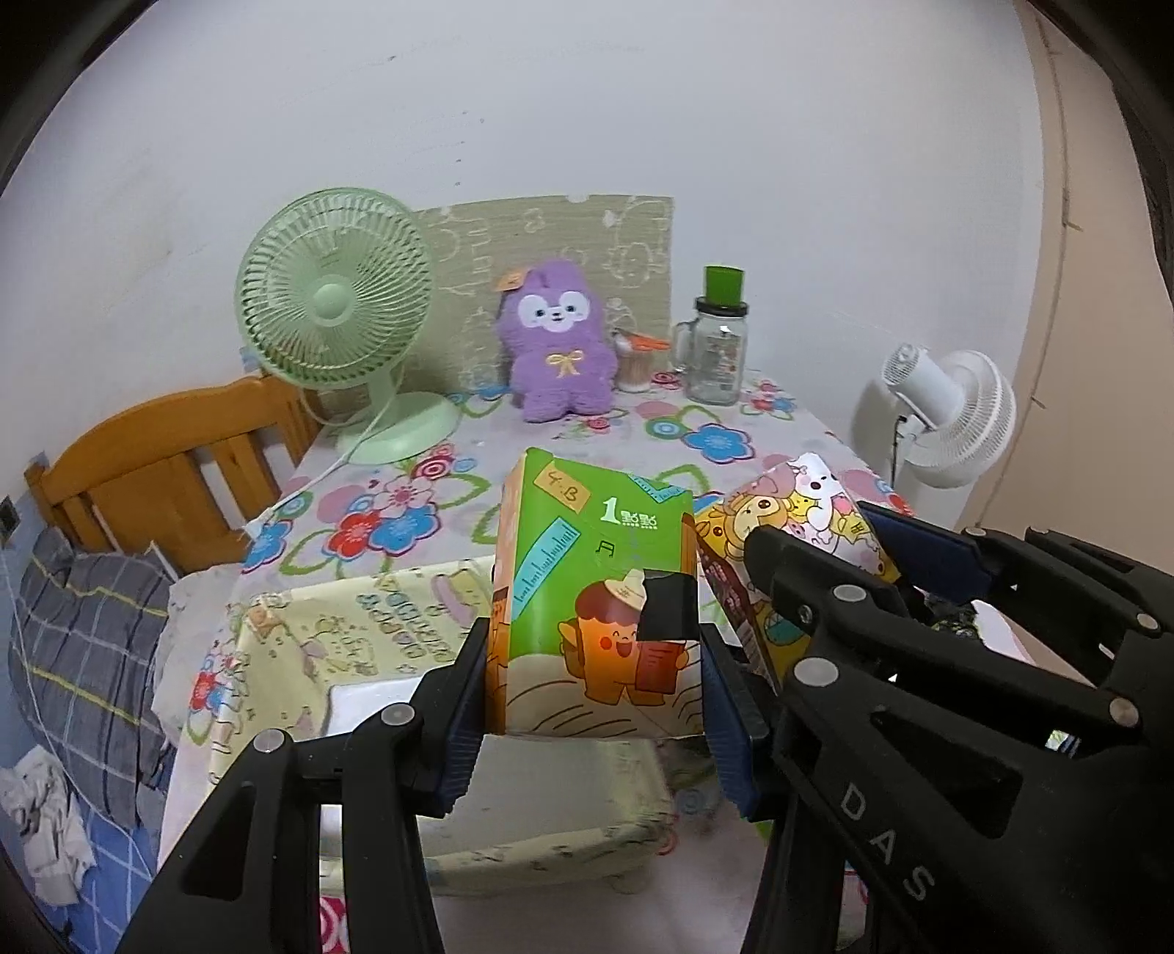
<question>Need to know the nearer one: the purple plush or the box located at 577,664.</question>
<answer>The box, it seems.</answer>
<question>For the purple plush, is its width over 29 cm?</question>
<answer>no</answer>
<question>What's the camera's distance to the mint-green fan? Round it.</question>
<answer>33 cm.</answer>
